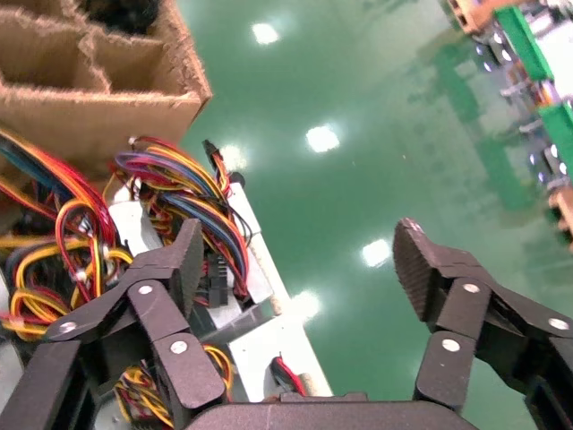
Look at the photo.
Prompt: Along the viewing direction, how far away is point (497, 342)? Answer in metres. A rough figure will do.
Response: It's 0.10 m away.

Prompt: Now find how far point (80, 238) is from point (153, 30). Answer in metres. A rough figure will do.
Response: Best guess: 0.26 m.

Prompt: 0.3 m — is point (153, 30) closer than that to the camera?
Response: no

Prompt: Next, the distance between point (90, 333) and point (497, 342). Answer in metres. A rough figure will do.
Response: They're about 0.10 m apart.

Prompt: Estimate the distance between the camera and point (173, 181). Answer in metres. A rough figure will do.
Response: Around 0.35 m.

Prompt: Which object, point (80, 238) or point (56, 354), has more distance to the camera?
Response: The more distant is point (80, 238).

Prompt: In terms of distance from the camera, does point (90, 333) exceed point (207, 187)?
Response: no

Prompt: Find the distance between point (56, 354) and point (173, 181). Answer in metres. A rough figure will do.
Response: It's about 0.28 m.

